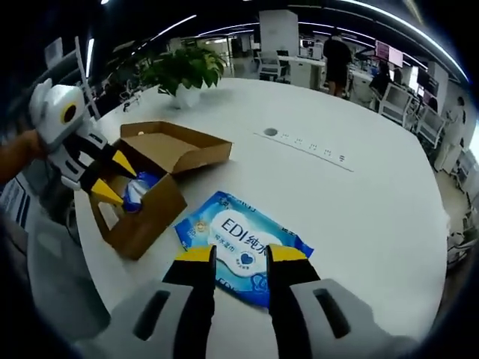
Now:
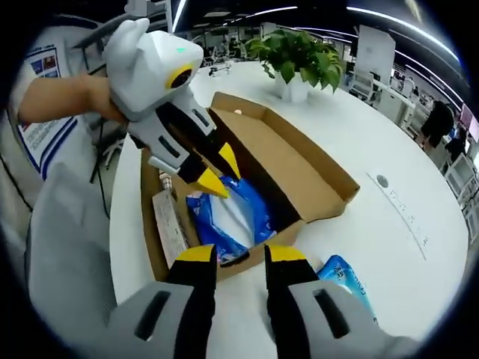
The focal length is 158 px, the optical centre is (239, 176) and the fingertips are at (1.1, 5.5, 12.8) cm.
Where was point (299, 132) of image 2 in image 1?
[183, 127]
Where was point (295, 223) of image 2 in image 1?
[163, 177]
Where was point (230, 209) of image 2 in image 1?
[140, 192]
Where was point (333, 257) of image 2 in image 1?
[215, 194]
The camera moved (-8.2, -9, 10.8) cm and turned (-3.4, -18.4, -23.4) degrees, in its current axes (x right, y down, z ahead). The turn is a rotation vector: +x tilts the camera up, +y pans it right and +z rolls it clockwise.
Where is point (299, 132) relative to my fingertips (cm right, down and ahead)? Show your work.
In image 1: (183, 127)
Lens distortion: too large to triangulate
Depth by eye ≈ 30.8 cm
Right of the camera ≈ 12.7 cm
Down from the camera ≈ -9.5 cm
Offset = (right, down, depth) − fingertips = (12.7, -9.5, 30.8) − (1.1, 5.5, 12.8) = (11.6, -15.0, 18.0) cm
Between the fingers? no
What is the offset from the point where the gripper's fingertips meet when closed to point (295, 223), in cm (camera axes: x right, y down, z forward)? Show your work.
In image 1: (163, 177)
Lens distortion: too large to triangulate
Depth by eye ≈ 14.1 cm
Right of the camera ≈ 5.3 cm
Down from the camera ≈ 4.5 cm
Offset = (right, down, depth) − fingertips = (5.3, 4.5, 14.1) − (1.1, 5.5, 12.8) = (4.2, -1.0, 1.3) cm
Between the fingers? maybe
